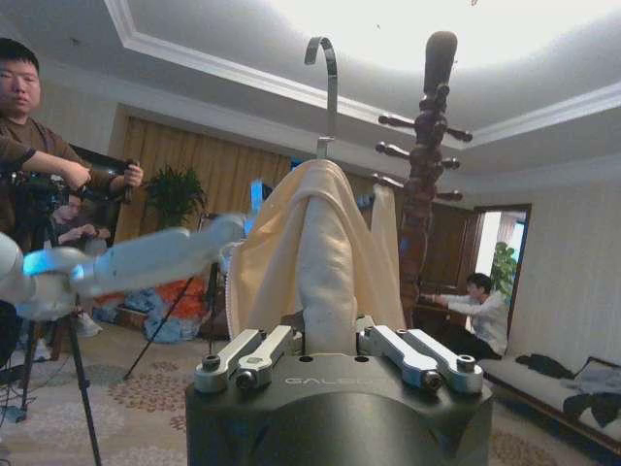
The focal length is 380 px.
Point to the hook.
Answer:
(332, 73)

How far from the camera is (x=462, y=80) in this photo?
116.09 inches

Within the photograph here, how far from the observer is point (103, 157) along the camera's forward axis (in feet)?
12.005

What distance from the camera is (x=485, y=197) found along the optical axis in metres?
5.137

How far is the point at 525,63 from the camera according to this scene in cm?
256.8

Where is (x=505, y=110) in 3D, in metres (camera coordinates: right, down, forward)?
(1.766, -1.107, 3.338)

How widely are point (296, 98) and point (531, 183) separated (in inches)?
116.50

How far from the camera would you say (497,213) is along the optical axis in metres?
4.909

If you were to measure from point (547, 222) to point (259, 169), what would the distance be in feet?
11.319

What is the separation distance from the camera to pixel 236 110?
424.0 cm

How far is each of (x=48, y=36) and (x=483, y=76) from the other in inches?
141.61

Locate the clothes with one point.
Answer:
(325, 252)

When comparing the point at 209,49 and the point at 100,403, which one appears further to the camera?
the point at 209,49

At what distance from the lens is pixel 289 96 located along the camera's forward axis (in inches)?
139.98

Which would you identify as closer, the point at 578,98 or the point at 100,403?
the point at 100,403

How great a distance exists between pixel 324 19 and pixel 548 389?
10.746 feet

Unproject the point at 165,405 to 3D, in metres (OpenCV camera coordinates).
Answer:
(-0.856, 1.040, 2.301)

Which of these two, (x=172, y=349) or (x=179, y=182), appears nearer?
(x=172, y=349)

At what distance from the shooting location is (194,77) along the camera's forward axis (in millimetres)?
3516
